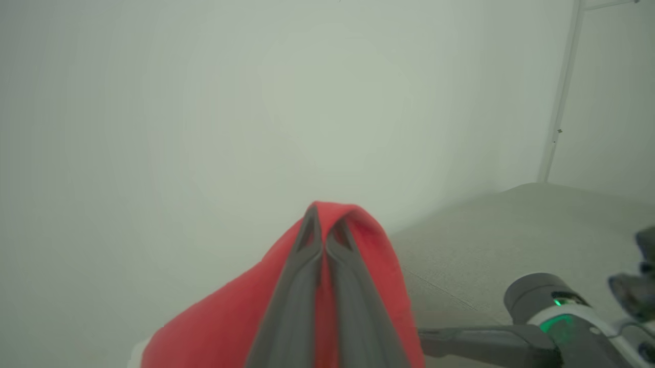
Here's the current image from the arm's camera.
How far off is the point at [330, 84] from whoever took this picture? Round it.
About 55 centimeters
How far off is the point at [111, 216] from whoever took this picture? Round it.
About 41 centimeters
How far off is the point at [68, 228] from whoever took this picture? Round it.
About 38 centimeters
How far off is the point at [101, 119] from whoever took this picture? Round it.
About 36 centimeters
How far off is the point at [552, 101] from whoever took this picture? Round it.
About 109 centimeters
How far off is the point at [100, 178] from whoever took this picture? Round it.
About 38 centimeters
